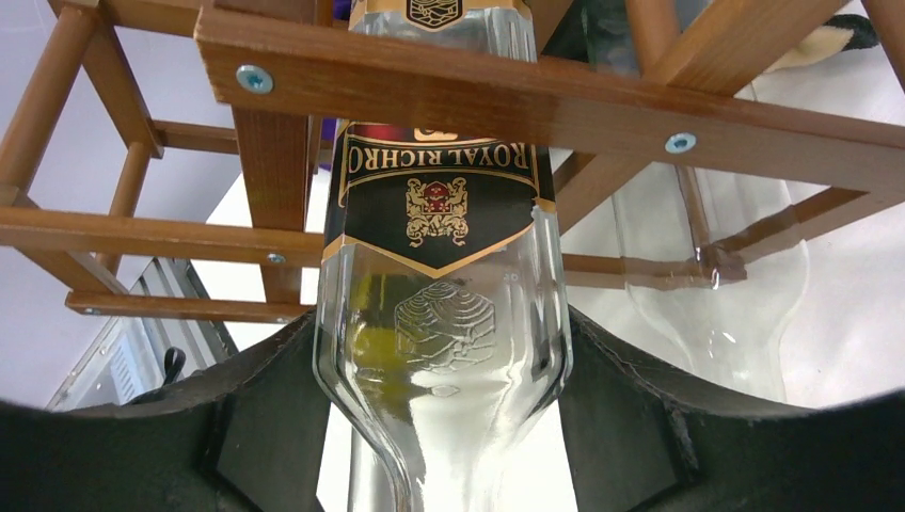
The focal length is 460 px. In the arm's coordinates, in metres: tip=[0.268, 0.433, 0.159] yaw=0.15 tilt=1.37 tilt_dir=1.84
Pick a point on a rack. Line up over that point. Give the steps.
Rack: at (560, 106)
Going straight down, the gripper lands at: (445, 309)
Gap right in the picture ≈ 0.054 m
Gap up in the picture ≈ 0.029 m
Picture right, in the arm's axes = (cos(yaw), sin(yaw)) = (cos(0.15), sin(0.15)) = (0.989, 0.149)
Picture up, in the arm's axes = (-sin(yaw), cos(yaw)) = (-0.149, 0.989)
Move = gap right × picture right + gap up × picture up = 0.054 × (0.989, 0.149) + 0.029 × (-0.149, 0.989) = (0.049, 0.037) m
New position = tip + move = (0.268, 0.433) + (0.049, 0.037) = (0.317, 0.470) m
Length of the move = √(0.049² + 0.037²) = 0.061 m
Lined up already (within 0.02 m)? 0.061 ≥ 0.02, so no
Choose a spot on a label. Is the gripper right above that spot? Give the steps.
Label: at (438, 192)
Going straight down, the gripper lands at: (445, 309)
Gap right in the picture ≈ 0.019 m
Gap up in the picture ≈ 0.016 m
Picture right, in the arm's axes = (cos(yaw), sin(yaw)) = (cos(0.15), sin(0.15)) = (0.989, 0.149)
Picture up, in the arm's axes = (-sin(yaw), cos(yaw)) = (-0.149, 0.989)
Move = gap right × picture right + gap up × picture up = 0.019 × (0.989, 0.149) + 0.016 × (-0.149, 0.989) = (0.016, 0.019) m
New position = tip + move = (0.268, 0.433) + (0.016, 0.019) = (0.284, 0.452) m
Length of the move = √(0.016² + 0.019²) = 0.025 m
Lined up (within 0.02 m)? 0.025 ≥ 0.02, so no
